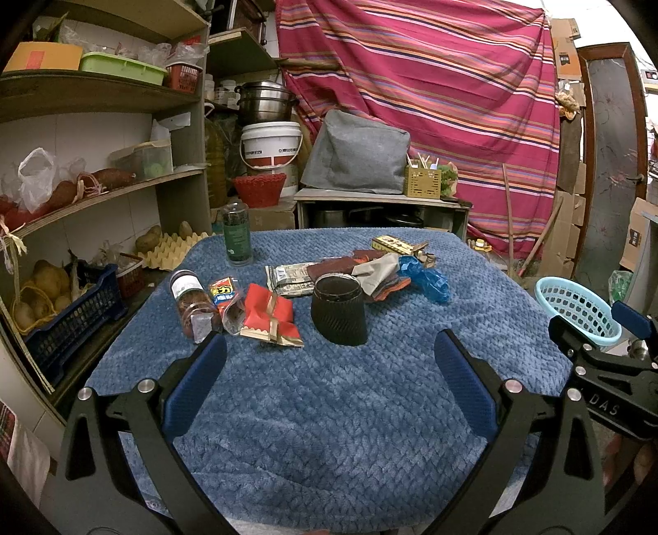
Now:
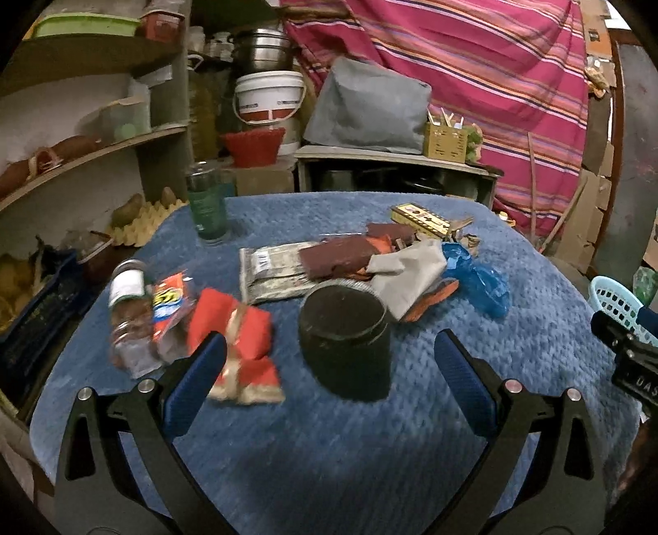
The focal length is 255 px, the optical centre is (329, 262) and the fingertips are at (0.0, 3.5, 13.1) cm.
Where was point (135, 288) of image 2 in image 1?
[196, 285]
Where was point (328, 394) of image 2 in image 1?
[329, 342]
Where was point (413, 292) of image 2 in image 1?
[377, 280]
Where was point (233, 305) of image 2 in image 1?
[269, 294]
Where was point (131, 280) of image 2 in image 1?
[191, 280]
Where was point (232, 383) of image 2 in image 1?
[274, 331]
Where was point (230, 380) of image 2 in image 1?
[273, 330]
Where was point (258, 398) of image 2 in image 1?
[288, 343]
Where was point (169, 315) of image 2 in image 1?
[228, 299]
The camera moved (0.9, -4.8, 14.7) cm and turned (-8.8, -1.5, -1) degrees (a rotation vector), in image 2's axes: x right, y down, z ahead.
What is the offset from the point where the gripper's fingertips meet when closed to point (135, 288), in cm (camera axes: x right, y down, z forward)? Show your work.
Same point in image 1: (196, 285)
Lens distortion: too large to triangulate
Estimated depth ≈ 20.6 cm
Right of the camera ≈ -19.9 cm
Down from the camera ≈ 2.7 cm
Offset = (right, down, depth) - fingertips = (-19.9, 2.7, 20.6) - (0.0, 3.5, 13.1) = (-19.9, -0.8, 7.5) cm
If I closed now, would that point be between the fingertips? no
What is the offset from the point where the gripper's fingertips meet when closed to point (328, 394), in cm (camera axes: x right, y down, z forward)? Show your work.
Same point in image 1: (329, 342)
Lens distortion: too large to triangulate
Estimated depth ≈ 17.7 cm
Right of the camera ≈ -0.1 cm
Down from the camera ≈ 10.1 cm
Offset = (right, down, depth) - fingertips = (-0.1, 10.1, 17.7) - (0.0, 3.5, 13.1) = (-0.1, 6.6, 4.6) cm
If I closed now, would that point be between the fingertips? no
